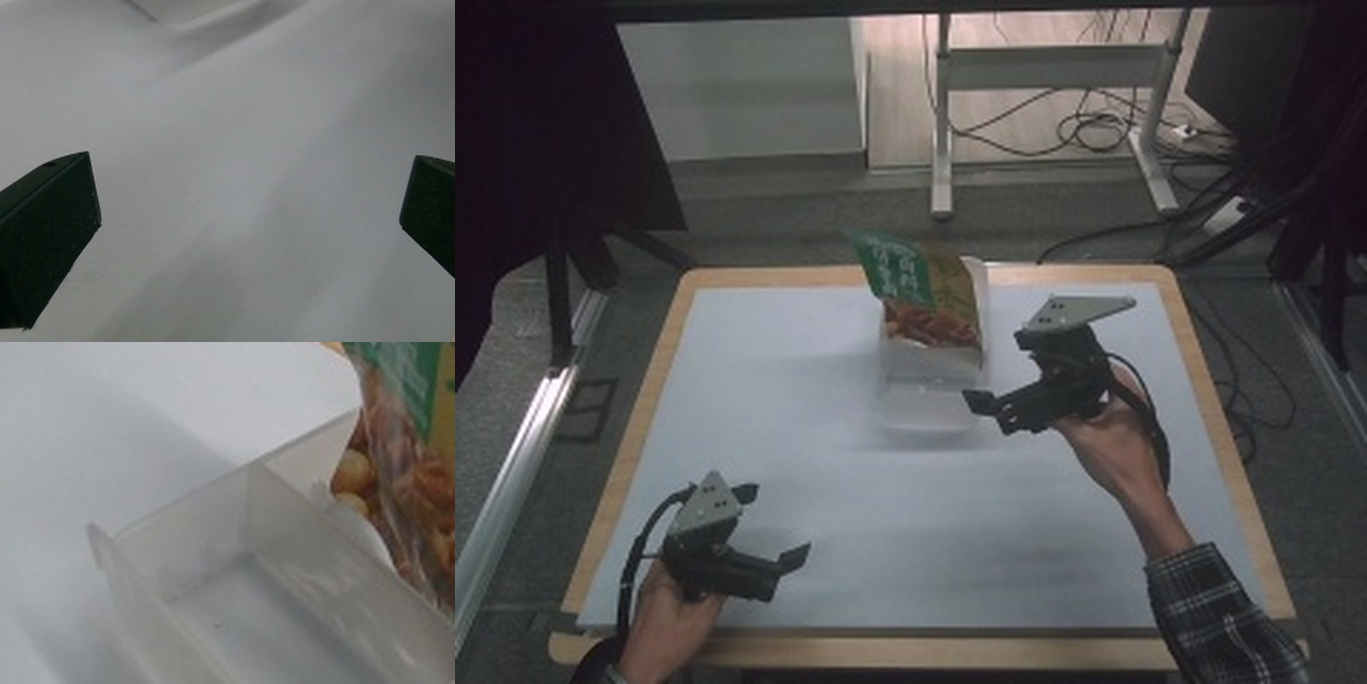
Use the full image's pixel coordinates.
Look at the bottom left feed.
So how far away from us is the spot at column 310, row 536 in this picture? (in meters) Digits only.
0.292
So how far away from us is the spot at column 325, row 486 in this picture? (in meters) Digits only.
0.361
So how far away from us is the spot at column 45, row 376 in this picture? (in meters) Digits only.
0.452
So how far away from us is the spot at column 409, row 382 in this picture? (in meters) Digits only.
0.244
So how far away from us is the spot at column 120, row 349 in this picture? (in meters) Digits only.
0.477
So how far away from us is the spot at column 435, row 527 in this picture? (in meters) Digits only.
0.246
